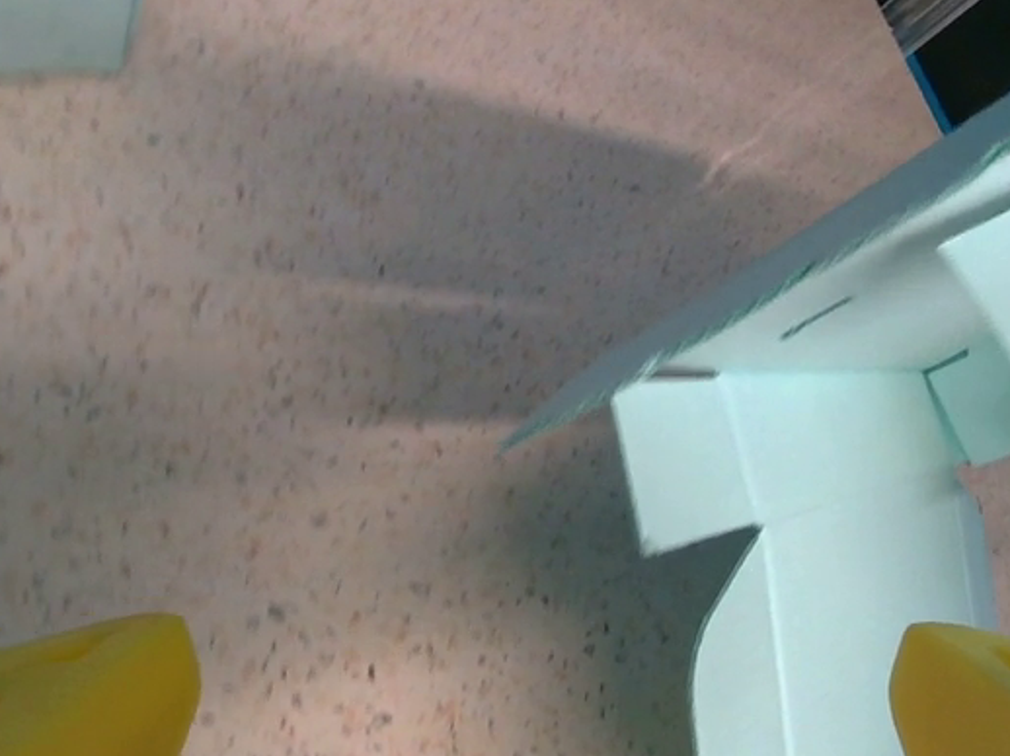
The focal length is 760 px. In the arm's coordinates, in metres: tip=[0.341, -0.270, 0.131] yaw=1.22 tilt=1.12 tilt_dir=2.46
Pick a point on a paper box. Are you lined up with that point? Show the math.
Paper box: at (812, 402)
Where the gripper would land if it went straight down: (262, 738)
Offset right in the picture ~ 0.117 m
Offset up in the picture ~ 0.090 m
Picture right, in the arm's axes = (cos(yaw), sin(yaw)) = (cos(1.22), sin(1.22)) = (0.344, 0.939)
Picture up, in the arm's axes = (-sin(yaw), cos(yaw)) = (-0.939, 0.344)
Move = offset right * picture right + offset up * picture up = 0.117 * (0.344, 0.939) + 0.090 * (-0.939, 0.344) = (-0.044, 0.141) m
Goal = tip + move = (0.341, -0.270) + (-0.044, 0.141) = (0.297, -0.129) m
Distance to move = sqrt((-0.044)**2 + 0.141**2) = 0.148 m
Lined up (within 0.02 m)? 0.148 >= 0.02, so no
